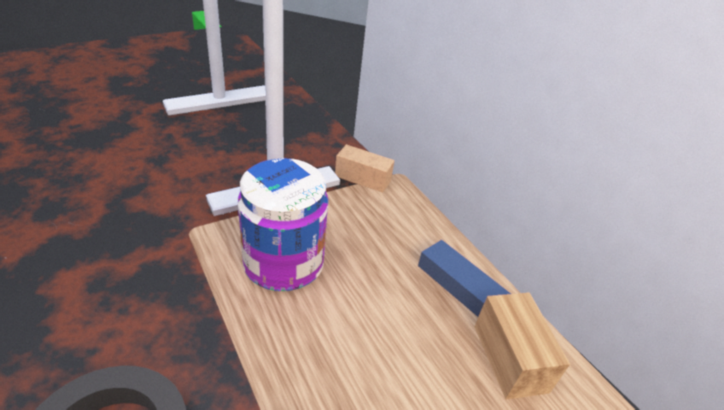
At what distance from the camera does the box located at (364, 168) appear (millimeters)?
about 599 mm
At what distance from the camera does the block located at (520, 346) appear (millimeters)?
about 396 mm
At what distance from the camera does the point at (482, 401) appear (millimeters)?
about 406 mm
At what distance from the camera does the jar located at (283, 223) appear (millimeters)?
about 413 mm
